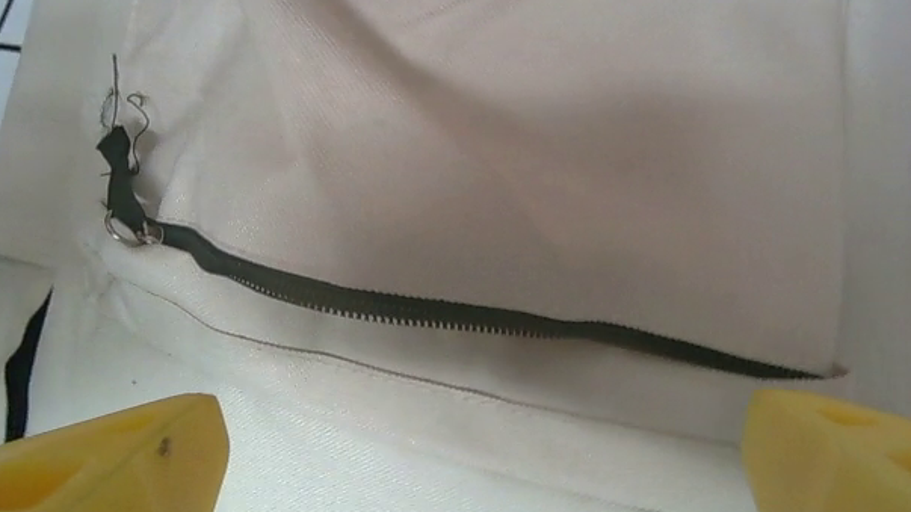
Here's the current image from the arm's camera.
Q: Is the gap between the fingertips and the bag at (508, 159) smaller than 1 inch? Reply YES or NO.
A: NO
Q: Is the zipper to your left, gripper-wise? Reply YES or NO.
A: NO
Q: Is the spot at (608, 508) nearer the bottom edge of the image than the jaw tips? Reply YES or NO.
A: YES
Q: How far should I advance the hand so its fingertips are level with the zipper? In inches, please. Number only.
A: 1.9
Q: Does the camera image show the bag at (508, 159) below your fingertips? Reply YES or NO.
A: NO
